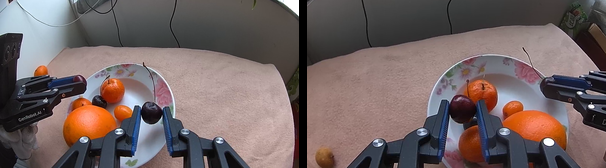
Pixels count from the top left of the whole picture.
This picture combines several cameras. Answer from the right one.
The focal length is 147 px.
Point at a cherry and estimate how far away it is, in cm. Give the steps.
Pixel: (462, 108)
Endpoints: (450, 100), (472, 117)
Size in pixels = sqrt((472 - 450)^2 + (117 - 100)^2) = 28 px
Physical size ≈ 2.2 cm
Depth = focal length * physical size / size in pixels = 147 * 2.2 / 28 = 11.6 cm
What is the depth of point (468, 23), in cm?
44.6
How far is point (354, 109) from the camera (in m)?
0.154
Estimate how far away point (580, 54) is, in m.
0.316
